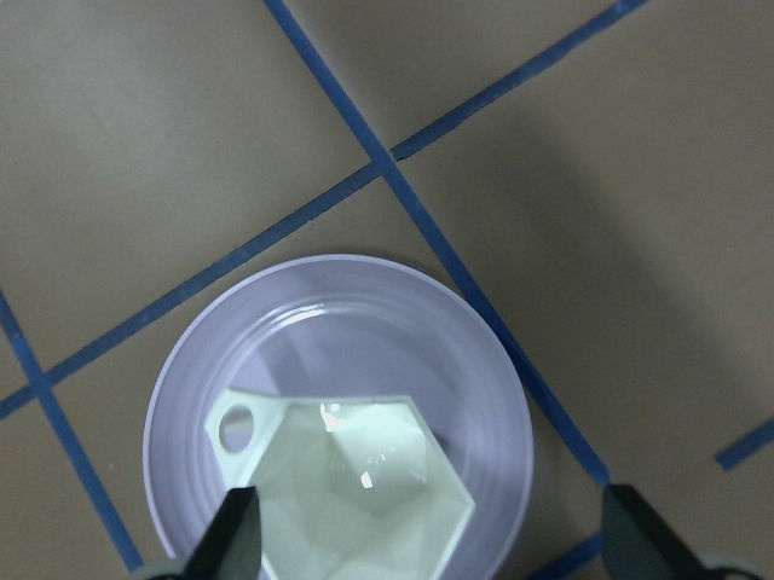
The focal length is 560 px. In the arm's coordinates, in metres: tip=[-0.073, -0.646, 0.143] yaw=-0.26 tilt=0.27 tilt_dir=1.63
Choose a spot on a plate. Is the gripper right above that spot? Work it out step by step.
Plate: pixel (318, 325)
Going straight down, the gripper lands at: (437, 439)
Gap right in the picture ~ -0.065 m
Gap up in the picture ~ 0.061 m
Picture right, in the arm's axes = (cos(yaw), sin(yaw)) = (cos(-0.26), sin(-0.26)) = (0.966, -0.257)
Picture up, in the arm's axes = (-sin(yaw), cos(yaw)) = (0.257, 0.966)
Move = gap right * picture right + gap up * picture up = -0.065 * (0.966, -0.257) + 0.061 * (0.257, 0.966) = (-0.047, 0.076) m
Target = tip + move = (-0.073, -0.646) + (-0.047, 0.076) = (-0.120, -0.570) m
Length of the move = sqrt((-0.047)**2 + 0.076**2) = 0.089 m
Lined up (within 0.02 m)? 0.089 >= 0.02, so no
